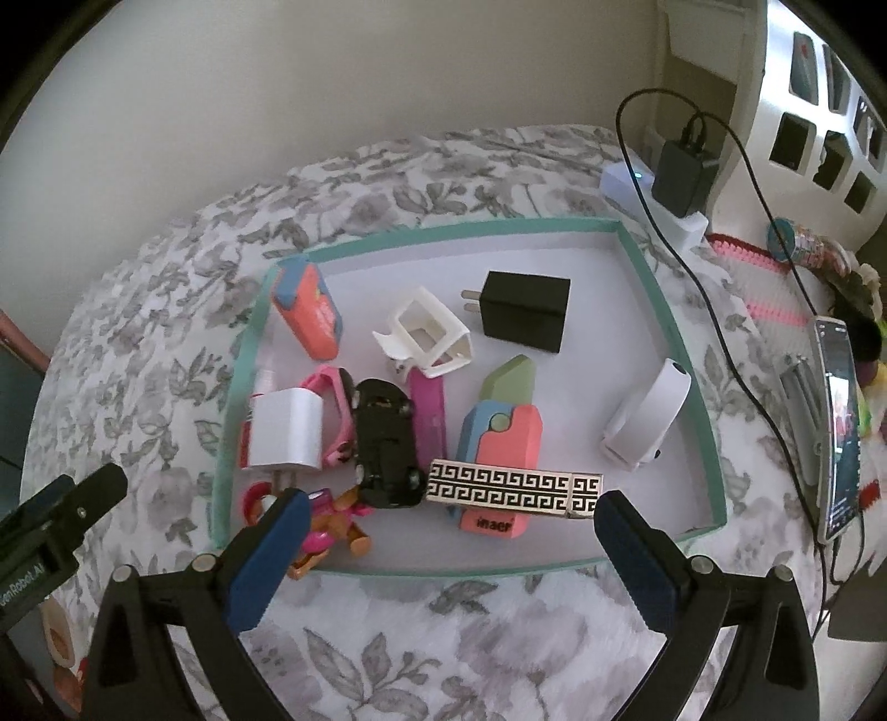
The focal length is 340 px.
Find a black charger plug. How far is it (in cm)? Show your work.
Pixel: (521, 309)
Opposite edges: (474, 302), (565, 316)
Size in the image = √((565 − 474)² + (316 − 302)²) = 92 px
Physical size ≈ 5.3 cm
Distance = focal length × physical size ÷ size in the image = 340 × 5.3 ÷ 92 = 19.6 cm
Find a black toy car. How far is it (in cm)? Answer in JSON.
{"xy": [392, 479], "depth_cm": 16.0}
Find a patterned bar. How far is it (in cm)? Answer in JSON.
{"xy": [454, 481], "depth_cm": 14.9}
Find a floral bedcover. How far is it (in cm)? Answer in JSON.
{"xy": [183, 331], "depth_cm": 28.3}
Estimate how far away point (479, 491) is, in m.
0.146
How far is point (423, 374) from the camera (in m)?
0.202
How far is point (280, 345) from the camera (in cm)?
24.5
